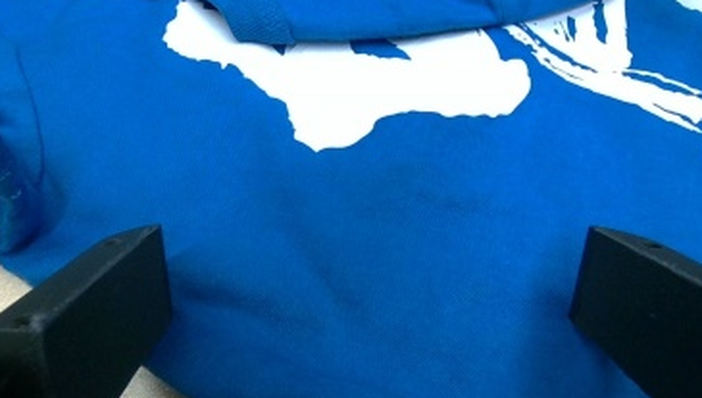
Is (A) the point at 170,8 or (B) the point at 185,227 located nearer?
(B) the point at 185,227

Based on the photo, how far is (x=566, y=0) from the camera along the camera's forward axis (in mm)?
143

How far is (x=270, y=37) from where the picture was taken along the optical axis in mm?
130

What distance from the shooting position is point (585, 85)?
0.130m

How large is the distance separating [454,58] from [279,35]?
55 millimetres

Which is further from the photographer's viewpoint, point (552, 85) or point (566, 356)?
point (552, 85)

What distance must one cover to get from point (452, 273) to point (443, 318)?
0.011 m

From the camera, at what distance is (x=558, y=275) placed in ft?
0.332

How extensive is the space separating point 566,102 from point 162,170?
0.117 meters

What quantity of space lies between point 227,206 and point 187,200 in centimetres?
1.1

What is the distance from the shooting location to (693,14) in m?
0.146

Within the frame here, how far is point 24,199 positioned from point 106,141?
2.8 centimetres

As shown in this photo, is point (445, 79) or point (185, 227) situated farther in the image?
point (445, 79)

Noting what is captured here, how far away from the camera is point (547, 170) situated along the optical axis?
4.54 inches

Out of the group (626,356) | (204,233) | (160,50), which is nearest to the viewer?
(626,356)

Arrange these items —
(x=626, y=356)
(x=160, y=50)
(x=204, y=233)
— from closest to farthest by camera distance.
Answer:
(x=626, y=356), (x=204, y=233), (x=160, y=50)

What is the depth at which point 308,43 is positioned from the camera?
134mm

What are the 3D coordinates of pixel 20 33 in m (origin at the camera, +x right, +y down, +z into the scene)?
(-0.109, -0.054, 0.133)

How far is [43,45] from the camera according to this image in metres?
0.126

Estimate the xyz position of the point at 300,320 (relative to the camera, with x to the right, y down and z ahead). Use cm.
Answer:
(-1.1, 2.7, 9.3)

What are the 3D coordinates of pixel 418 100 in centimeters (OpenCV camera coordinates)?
(1.9, -2.9, 12.4)

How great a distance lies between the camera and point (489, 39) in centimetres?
13.6
